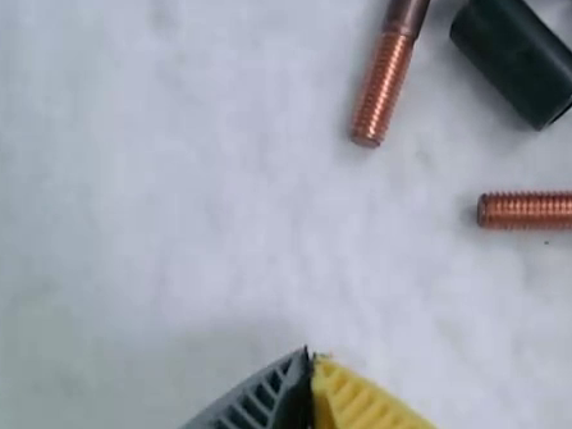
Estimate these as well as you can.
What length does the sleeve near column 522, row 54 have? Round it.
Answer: 3 centimetres
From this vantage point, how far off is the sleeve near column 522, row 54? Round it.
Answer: 13 centimetres
